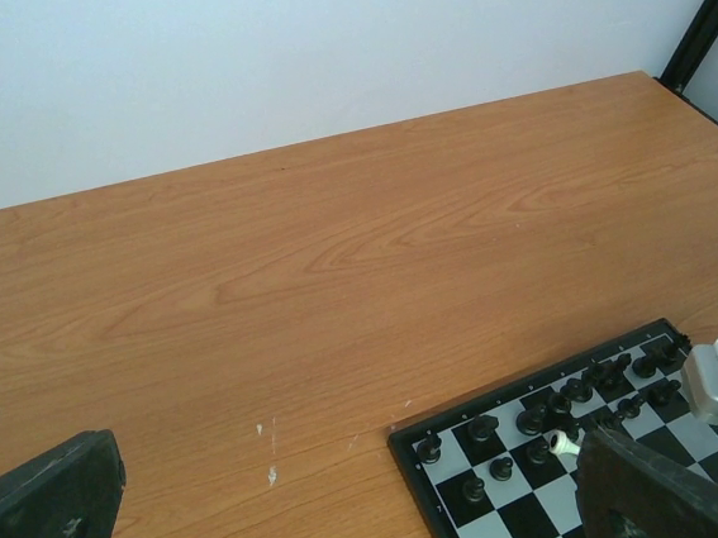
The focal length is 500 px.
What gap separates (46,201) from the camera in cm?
53.8

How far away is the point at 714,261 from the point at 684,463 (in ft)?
0.827

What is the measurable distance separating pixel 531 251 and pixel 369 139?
24.6 cm

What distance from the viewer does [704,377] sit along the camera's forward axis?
0.277 metres

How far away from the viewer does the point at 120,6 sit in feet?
1.426

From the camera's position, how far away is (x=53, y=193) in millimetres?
539

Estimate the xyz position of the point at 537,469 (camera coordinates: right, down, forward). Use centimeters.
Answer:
(13.1, 14.7, 36.1)

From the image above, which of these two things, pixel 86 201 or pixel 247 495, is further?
pixel 86 201

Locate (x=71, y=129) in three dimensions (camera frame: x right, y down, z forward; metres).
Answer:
(-0.294, -0.142, 0.497)

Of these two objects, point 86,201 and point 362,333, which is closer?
point 362,333

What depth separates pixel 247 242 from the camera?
0.512 meters

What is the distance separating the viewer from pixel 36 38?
0.427 m

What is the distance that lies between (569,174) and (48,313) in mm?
582

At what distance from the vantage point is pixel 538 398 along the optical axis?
15.64 inches

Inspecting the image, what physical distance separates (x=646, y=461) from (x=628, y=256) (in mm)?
505

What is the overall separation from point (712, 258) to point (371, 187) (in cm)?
36.7

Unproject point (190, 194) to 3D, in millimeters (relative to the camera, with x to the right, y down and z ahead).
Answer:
(-190, -84, 554)

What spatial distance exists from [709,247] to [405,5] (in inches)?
16.35

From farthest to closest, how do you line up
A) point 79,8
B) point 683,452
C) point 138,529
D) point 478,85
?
point 478,85
point 79,8
point 683,452
point 138,529

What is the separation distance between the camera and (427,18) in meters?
0.562

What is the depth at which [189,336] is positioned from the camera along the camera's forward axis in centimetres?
43.8

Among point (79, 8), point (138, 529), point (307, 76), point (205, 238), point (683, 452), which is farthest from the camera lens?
point (307, 76)

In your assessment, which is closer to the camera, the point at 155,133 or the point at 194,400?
the point at 194,400
